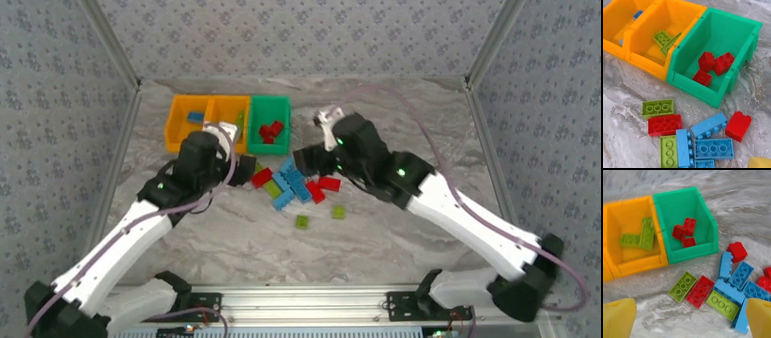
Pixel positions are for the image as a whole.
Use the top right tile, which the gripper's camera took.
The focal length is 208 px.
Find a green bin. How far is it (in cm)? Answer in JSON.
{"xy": [735, 20], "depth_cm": 41.5}
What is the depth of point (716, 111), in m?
0.41
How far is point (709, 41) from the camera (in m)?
0.49
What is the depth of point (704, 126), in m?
0.36
